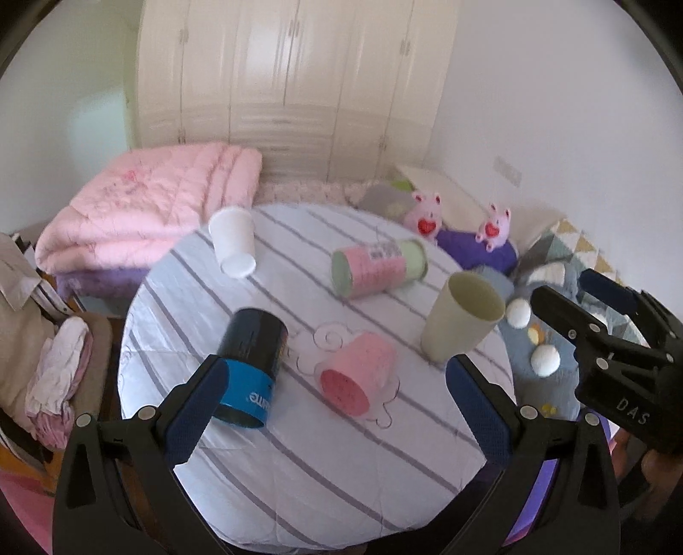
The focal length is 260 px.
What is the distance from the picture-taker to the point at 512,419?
60 millimetres

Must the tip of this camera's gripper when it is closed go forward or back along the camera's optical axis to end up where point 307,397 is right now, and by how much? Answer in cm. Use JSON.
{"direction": "forward", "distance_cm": 12.2}

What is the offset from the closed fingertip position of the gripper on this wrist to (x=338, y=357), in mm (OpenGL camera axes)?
(3, -37, -110)

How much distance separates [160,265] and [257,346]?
0.256 m

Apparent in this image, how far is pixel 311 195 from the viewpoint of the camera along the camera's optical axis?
1.494 m

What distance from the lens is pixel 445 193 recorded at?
142.6 cm

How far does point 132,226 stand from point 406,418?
929mm

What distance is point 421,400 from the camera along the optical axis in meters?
0.266

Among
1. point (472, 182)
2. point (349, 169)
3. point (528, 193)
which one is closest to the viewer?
point (528, 193)

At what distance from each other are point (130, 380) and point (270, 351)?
0.179 m

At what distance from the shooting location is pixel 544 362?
1.766 feet

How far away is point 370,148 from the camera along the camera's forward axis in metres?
1.900

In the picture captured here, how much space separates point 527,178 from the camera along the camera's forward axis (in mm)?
991

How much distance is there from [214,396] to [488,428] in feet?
0.343

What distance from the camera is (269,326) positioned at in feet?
0.806

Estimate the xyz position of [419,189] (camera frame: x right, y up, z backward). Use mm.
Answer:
(477, 522, -1383)

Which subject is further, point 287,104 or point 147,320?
point 287,104

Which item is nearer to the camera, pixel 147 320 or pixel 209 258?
pixel 147 320

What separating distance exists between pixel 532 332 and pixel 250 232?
2.589ft

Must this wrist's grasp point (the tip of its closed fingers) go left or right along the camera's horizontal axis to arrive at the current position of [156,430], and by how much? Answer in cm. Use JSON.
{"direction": "left", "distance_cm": 5.5}

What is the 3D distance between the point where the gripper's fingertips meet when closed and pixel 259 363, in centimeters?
11.4

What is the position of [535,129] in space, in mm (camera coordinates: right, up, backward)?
(1008, 765, -863)

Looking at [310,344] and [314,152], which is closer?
[310,344]

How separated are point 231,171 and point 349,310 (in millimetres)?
1122

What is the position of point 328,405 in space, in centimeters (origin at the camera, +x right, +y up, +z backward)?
(-0.7, -12.8, -25.0)

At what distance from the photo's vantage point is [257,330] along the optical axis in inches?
9.35

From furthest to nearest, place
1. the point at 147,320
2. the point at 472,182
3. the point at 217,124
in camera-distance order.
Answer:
the point at 217,124 → the point at 472,182 → the point at 147,320
